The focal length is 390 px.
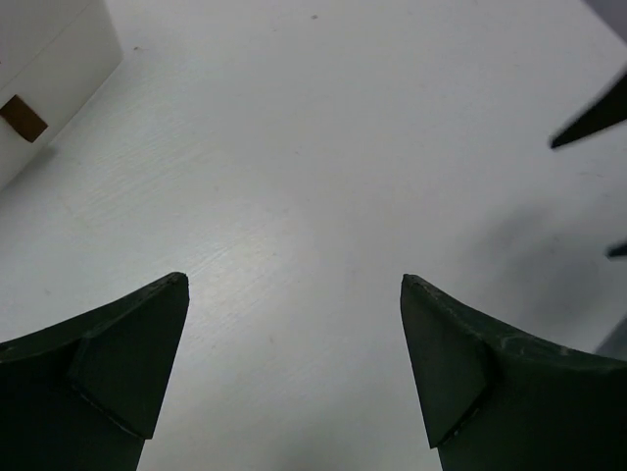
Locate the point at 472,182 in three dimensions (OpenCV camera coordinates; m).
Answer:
(0.187, -0.064, 0.430)

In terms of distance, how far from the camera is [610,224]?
0.45 metres

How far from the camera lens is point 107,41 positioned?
362 mm

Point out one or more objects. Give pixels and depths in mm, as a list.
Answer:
- white counter (343, 129): 423 mm

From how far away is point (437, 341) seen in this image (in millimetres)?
107

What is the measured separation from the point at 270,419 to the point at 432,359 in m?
0.24

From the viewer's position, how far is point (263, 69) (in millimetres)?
430

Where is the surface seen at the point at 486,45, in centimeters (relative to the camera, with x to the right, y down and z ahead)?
(23.9, -25.7, 50.5)

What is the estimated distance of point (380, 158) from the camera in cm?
41.9

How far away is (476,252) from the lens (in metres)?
0.40

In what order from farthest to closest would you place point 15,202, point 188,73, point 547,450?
point 188,73, point 15,202, point 547,450

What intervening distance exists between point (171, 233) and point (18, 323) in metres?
0.14

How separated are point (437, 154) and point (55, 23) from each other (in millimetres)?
378

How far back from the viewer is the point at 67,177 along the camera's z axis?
35.2 centimetres

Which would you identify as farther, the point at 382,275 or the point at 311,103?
the point at 311,103

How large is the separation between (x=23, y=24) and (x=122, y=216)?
158 millimetres

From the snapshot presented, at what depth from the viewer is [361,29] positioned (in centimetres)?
47.5

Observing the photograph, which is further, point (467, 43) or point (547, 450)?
point (467, 43)
